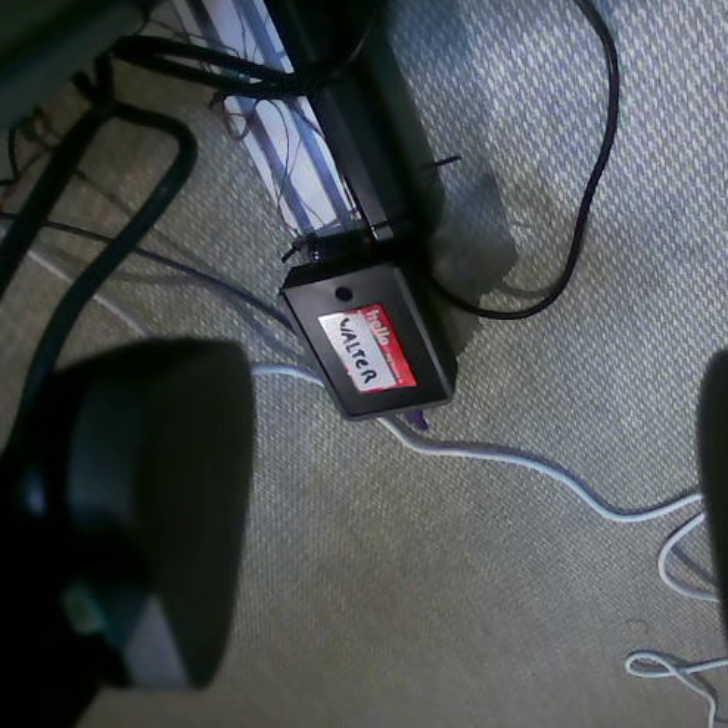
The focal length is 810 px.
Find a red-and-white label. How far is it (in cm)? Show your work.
Position in the image: (357, 330)
Edges: (350, 311), (384, 389)
Size in pixels = sqrt((384 - 350)^2 + (389 - 311)^2) = 85 px
Physical size ≈ 6.8 cm
Depth = focal length * physical size / size in pixels = 810 * 6.8 / 85 = 64.8 cm
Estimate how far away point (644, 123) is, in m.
0.573
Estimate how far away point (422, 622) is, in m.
1.026
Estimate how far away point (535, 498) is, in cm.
85.3
